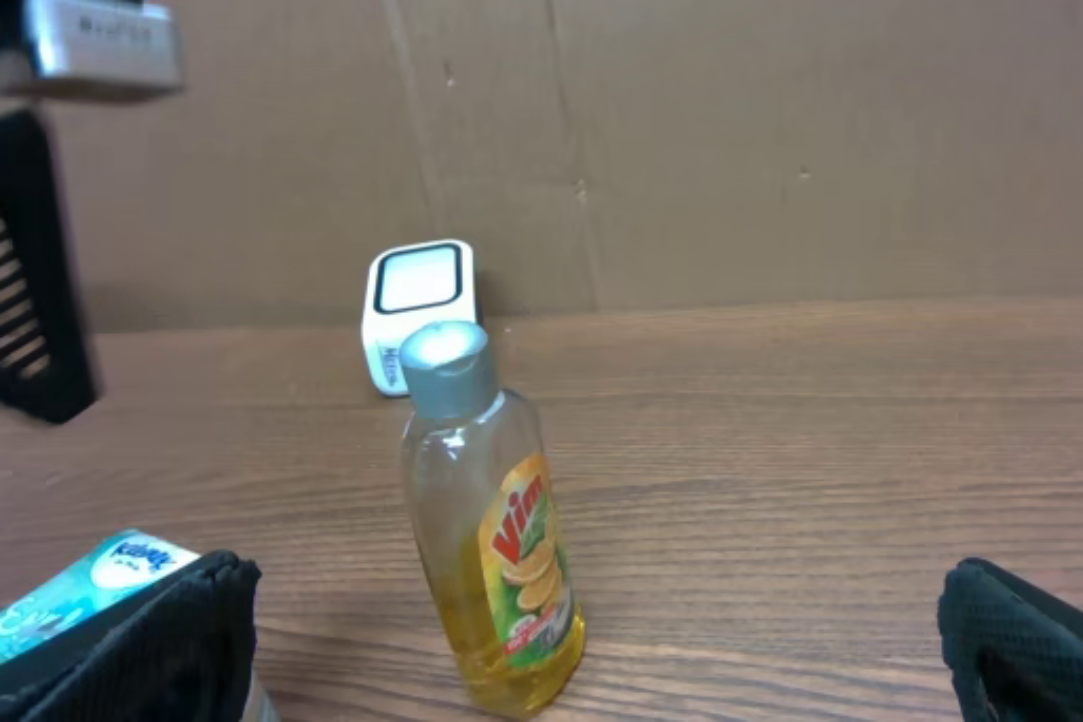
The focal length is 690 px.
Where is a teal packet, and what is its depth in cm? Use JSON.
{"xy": [136, 556], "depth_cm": 22.9}
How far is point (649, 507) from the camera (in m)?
0.391
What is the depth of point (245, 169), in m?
0.676
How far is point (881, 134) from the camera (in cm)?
53.9
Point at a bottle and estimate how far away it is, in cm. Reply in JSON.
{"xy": [473, 459], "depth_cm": 24.0}
